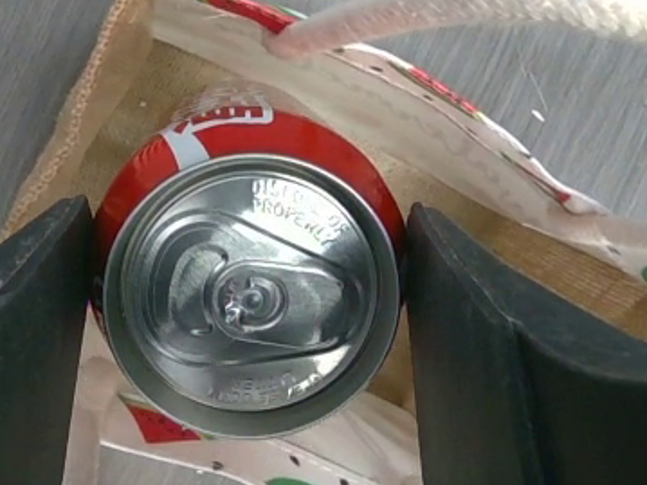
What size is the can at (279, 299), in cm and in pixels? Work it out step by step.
Physical span ≈ 5.9 cm
Edges: (132, 157), (366, 382)
Span in pixels = √((366 - 132)² + (382 - 157)²) = 325 px
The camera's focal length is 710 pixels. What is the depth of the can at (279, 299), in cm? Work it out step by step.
Distance from the camera = focal length · physical span / span in pixels = 710 · 5.9 / 325 = 12.9 cm
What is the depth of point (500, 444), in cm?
8.4
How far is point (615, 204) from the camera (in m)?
0.374
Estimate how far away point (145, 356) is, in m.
0.128
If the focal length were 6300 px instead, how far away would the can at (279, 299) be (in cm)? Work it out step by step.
Distance from the camera = focal length · physical span / span in pixels = 6300 · 5.9 / 325 = 114.4 cm
